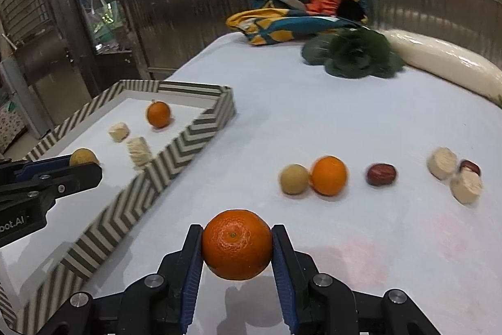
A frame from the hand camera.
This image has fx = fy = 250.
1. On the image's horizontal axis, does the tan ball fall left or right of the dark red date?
left
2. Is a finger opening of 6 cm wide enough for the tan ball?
yes
